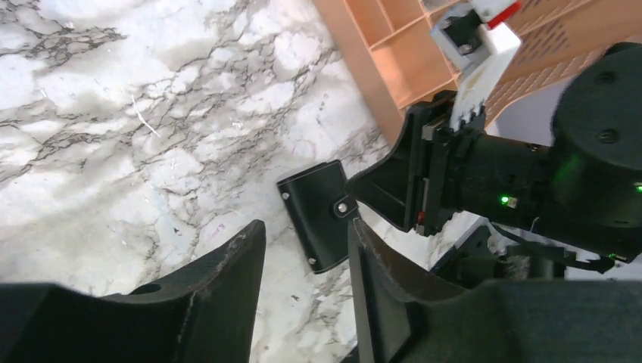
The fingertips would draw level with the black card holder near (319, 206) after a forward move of 0.126 m.
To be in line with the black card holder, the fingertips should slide 0.004 m to the right.
